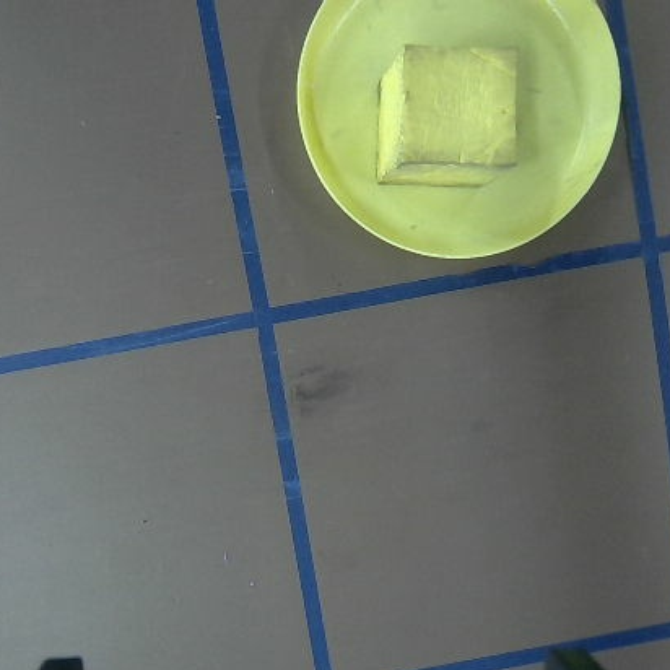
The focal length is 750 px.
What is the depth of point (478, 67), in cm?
38.8
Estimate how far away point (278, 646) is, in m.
0.472
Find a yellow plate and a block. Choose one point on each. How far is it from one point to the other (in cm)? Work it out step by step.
Yellow plate: at (568, 98), depth: about 44.4 cm
Block: at (446, 98), depth: about 38.8 cm
Offset across the image: about 8.9 cm
Depth offset = 44.4 - 38.8 = 5.6 cm
Total distance = sqrt(offset across the image^2 + depth offset^2) = sqrt(8.9^2 + 5.6^2) = 10.5 cm
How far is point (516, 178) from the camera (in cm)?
44.7
